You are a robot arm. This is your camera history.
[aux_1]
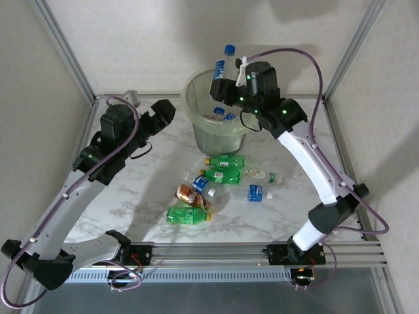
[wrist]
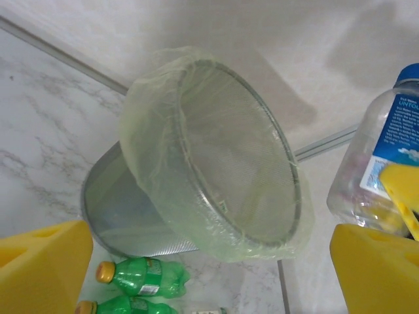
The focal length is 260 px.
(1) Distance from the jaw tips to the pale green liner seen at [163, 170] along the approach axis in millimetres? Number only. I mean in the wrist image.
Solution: 143
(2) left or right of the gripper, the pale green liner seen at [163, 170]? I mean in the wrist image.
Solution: left
